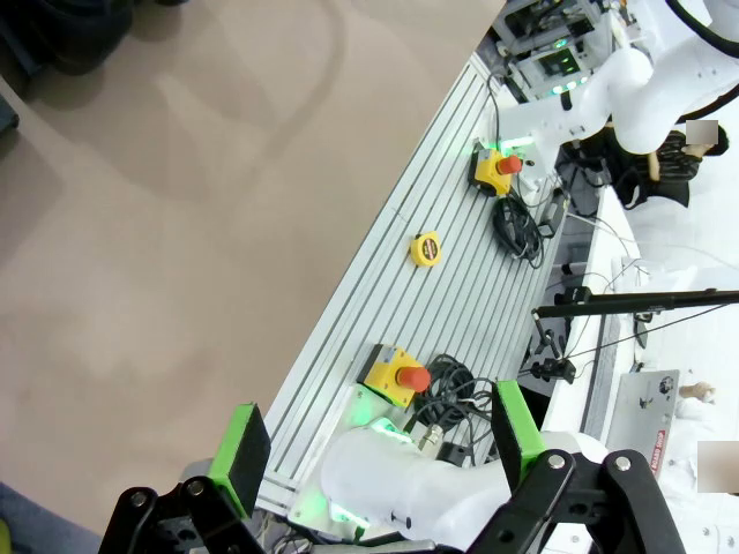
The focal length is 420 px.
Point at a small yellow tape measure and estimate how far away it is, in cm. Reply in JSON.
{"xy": [424, 247], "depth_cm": 74.5}
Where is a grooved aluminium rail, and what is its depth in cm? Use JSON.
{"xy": [465, 306], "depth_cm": 83.5}
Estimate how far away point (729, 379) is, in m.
1.363
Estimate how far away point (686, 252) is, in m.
2.075
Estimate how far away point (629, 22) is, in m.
1.930
